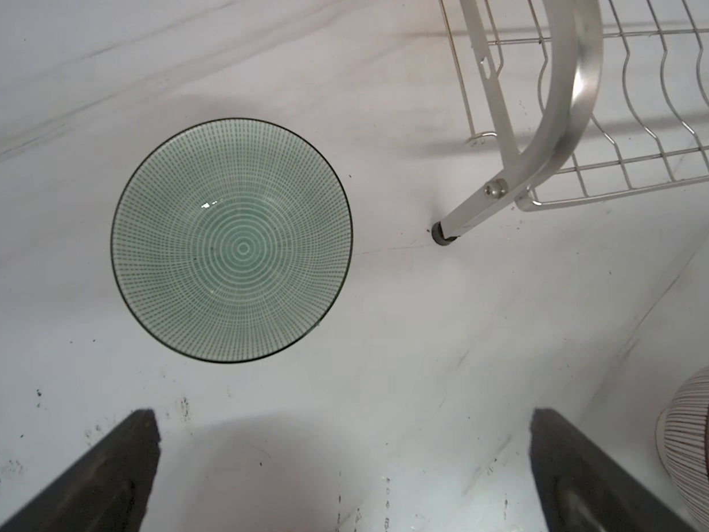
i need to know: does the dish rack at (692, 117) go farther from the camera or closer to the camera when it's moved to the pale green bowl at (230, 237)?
Closer
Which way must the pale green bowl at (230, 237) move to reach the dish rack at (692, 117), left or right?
Right
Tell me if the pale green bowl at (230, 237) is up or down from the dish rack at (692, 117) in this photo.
Down
